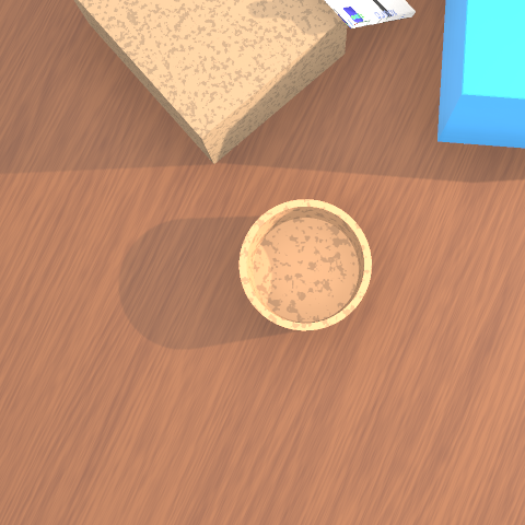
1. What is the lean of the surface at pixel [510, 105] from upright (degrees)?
0°
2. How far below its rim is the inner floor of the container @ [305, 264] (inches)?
0.8 in
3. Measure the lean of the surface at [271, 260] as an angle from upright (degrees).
90°
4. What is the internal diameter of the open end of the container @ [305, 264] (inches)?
2.3 in
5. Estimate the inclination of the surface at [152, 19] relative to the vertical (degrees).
90°
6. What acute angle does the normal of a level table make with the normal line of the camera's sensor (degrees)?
9°
